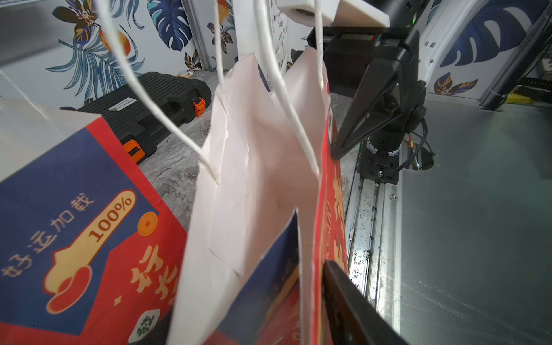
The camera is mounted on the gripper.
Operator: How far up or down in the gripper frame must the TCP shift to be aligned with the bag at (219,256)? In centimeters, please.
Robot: up by 1.3 cm
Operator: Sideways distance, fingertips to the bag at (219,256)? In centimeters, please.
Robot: left by 2.4 cm
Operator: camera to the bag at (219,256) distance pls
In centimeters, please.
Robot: 8.7 cm
